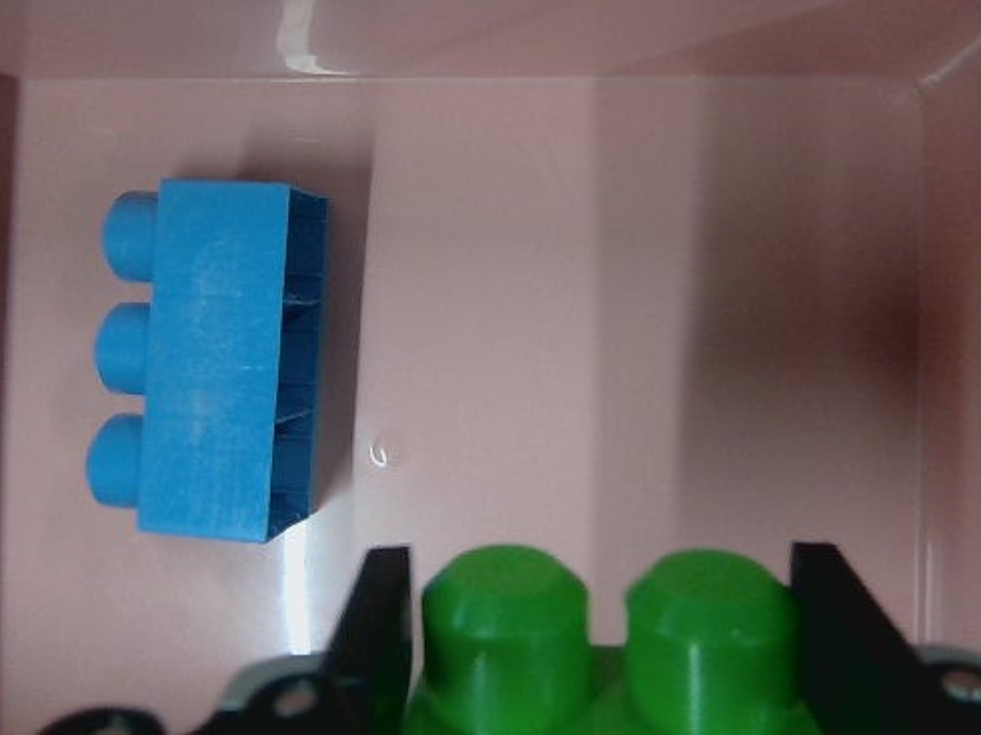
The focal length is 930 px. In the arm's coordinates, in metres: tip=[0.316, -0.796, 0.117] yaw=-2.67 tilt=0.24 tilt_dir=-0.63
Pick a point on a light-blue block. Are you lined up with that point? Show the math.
Light-blue block: pixel (217, 355)
Going straight down, the gripper lands at: (599, 589)
Error right in the image ≈ -0.103 m
Error up in the image ≈ 0.042 m
Image right, in the arm's axes = (cos(yaw), sin(yaw)) = (cos(-2.67), sin(-2.67)) = (-0.891, -0.454)
Image up, in the arm's axes = (-sin(yaw), cos(yaw)) = (0.454, -0.891)
Move = error right × image right + error up × image up = -0.103 × (-0.891, -0.454) + 0.042 × (0.454, -0.891) = (0.111, 0.009) m
Target = tip + move = (0.316, -0.796) + (0.111, 0.009) = (0.427, -0.787) m
Distance to move = √(0.111² + 0.009²) = 0.111 m
Lined up (within 0.02 m)? 0.111 ≥ 0.02, so no
